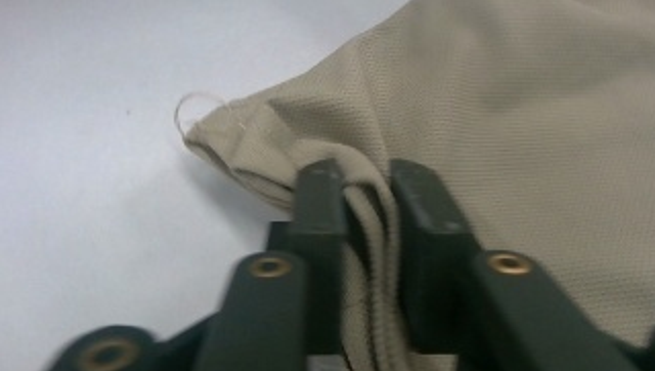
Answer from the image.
Q1. What is the true 3D distance from the layered hem at (373,271) to the spot at pixel (33,287) in millimeters? Number only.
A1. 86

Q2. Going by depth from the camera, is the spot at pixel (420,285) the nearer one relative to the spot at pixel (516,70)? True or false?
A2. true

Q3. What's farther from the viewpoint: the spot at pixel (496,121) or the layered hem at (373,271)?
A3. spot at pixel (496,121)

Q4. what is distance of the spot at pixel (33,287) to the camera
(Unit: millimeters) Number only.
A4. 110

Q5. What's the distance to the spot at pixel (578,191) from the camera position in millimeters? Number only.
A5. 111

Q6. Estimate how far from the lens the spot at pixel (103,29) is. (Unit: millimeters) Number only.
A6. 159

Q7. How long would a straight line from the spot at pixel (516,70) to the spot at pixel (101,91) be in millimeters? Number only.
A7. 127

Q8. I need to know if the spot at pixel (101,91) is closer than 90 mm to the camera. True or false?
A8. false

